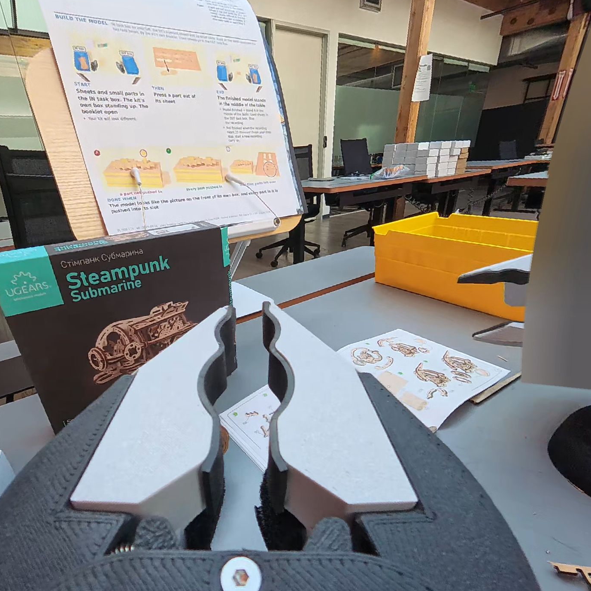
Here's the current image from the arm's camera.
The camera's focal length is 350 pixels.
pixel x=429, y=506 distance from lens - 6cm
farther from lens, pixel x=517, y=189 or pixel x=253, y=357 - Pixel x=517, y=189
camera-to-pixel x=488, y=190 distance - 471cm
